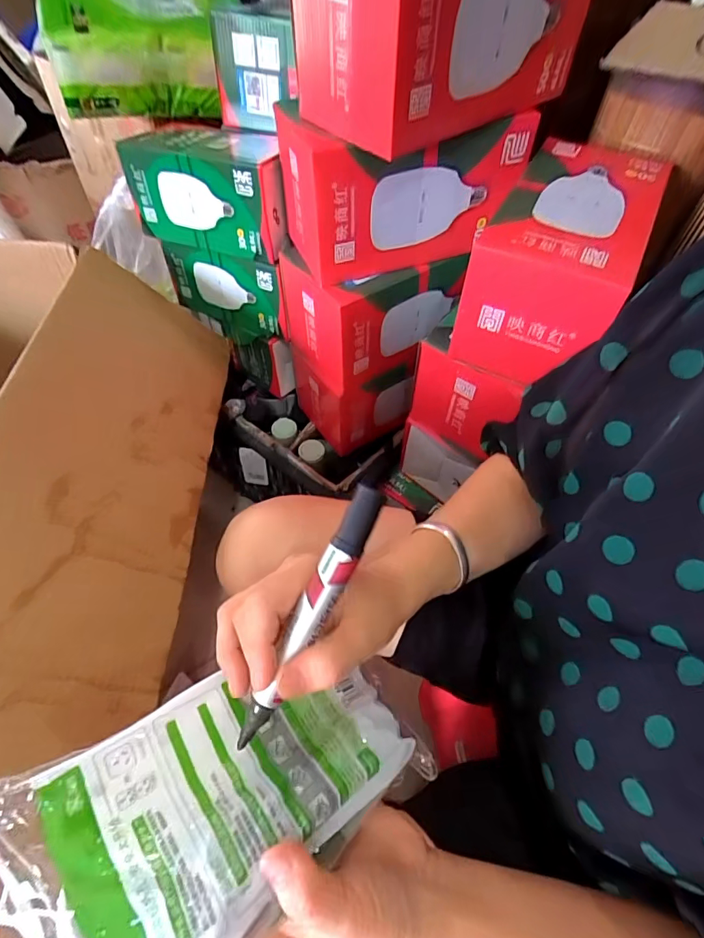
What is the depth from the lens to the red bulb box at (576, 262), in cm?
47.1
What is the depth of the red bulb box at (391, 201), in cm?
49.2
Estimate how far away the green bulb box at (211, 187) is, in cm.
56.5
